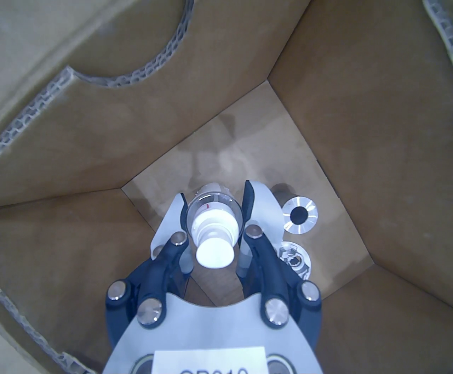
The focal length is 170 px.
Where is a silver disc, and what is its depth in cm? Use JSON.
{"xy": [300, 215], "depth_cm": 16.8}
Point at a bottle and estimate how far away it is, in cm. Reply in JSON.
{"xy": [212, 212], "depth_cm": 9.1}
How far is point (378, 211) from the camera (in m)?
0.161
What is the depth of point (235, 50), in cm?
10.4
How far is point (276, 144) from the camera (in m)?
0.207
